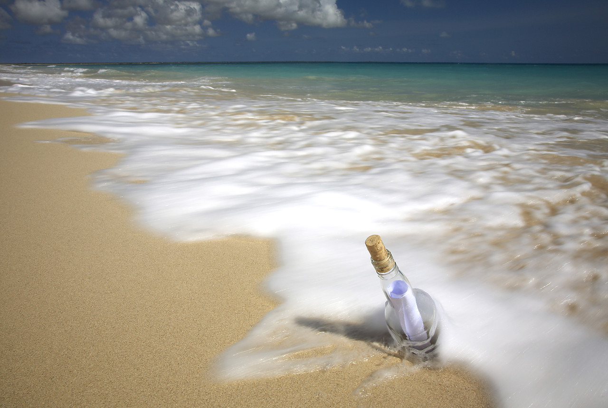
(1) What is the distance between the camera and the cork stopper (mm)? Number only.
Solution: 591
(2) Please tell me the depth of the glass bottle as seen from the camera. (Unit: mm) Number only.
Solution: 641
(3) Depth-wise, pixel column 179, row 274 or pixel column 4, row 344: which comes first?
Solution: pixel column 4, row 344
(4) distance from camera to the rolled paper note (mm)? Number only.
Solution: 649
(5) Tell me the distance from the viewpoint to pixel column 155, row 289. (Unit: mm) Number only.
Solution: 881
(6) What distance is there between the cork stopper near column 379, row 254 and the glass bottle near column 404, row 304 (mm)? Number only.
Solution: 107
(7) At what distance from the camera does pixel column 269, row 285 appear (mm)? Number only.
Solution: 917
